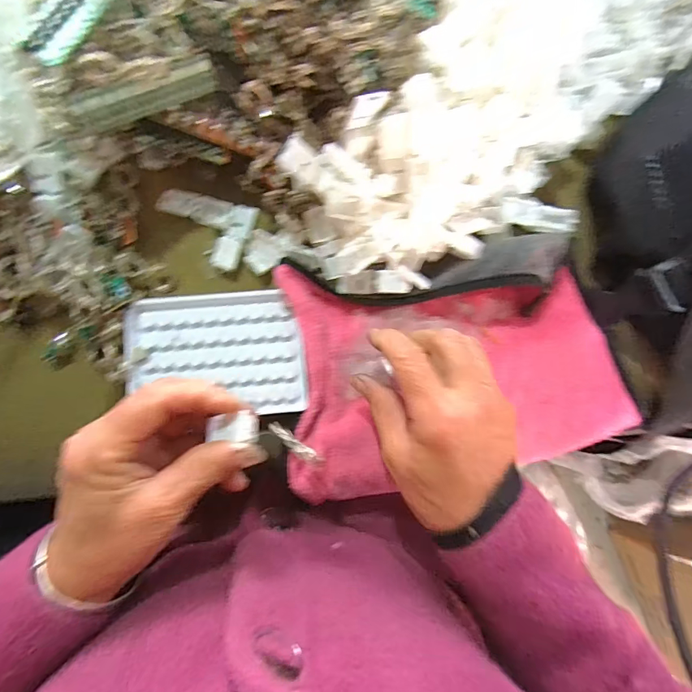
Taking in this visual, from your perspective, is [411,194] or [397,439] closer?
[397,439]

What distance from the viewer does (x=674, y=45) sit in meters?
0.369

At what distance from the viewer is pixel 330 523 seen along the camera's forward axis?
0.344 m

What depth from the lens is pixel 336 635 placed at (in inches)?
8.80

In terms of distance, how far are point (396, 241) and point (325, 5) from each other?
15.5cm

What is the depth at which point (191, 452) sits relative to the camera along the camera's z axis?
24.6cm

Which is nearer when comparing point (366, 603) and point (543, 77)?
point (366, 603)

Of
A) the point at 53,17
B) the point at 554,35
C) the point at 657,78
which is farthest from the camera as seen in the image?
the point at 657,78

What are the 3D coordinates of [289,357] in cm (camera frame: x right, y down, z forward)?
(-4.4, 0.9, 32.7)

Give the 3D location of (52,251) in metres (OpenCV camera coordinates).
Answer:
(-0.216, -0.069, 0.309)

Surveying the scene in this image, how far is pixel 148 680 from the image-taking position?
0.196m

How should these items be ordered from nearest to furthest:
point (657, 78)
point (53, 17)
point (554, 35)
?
point (53, 17) → point (554, 35) → point (657, 78)

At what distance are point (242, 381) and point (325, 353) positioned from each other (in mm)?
67

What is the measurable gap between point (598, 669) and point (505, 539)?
0.279 ft

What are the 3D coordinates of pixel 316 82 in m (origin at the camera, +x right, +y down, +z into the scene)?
(-0.021, -0.183, 0.292)

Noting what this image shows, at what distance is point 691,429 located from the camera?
13.95 inches

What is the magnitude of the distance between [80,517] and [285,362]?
0.531ft

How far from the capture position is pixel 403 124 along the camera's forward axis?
0.955 feet

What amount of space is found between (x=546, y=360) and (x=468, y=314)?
72mm

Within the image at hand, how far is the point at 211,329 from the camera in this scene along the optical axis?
1.070 ft

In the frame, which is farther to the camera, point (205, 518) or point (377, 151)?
point (205, 518)

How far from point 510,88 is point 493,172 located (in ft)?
0.197

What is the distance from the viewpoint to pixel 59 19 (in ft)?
0.785
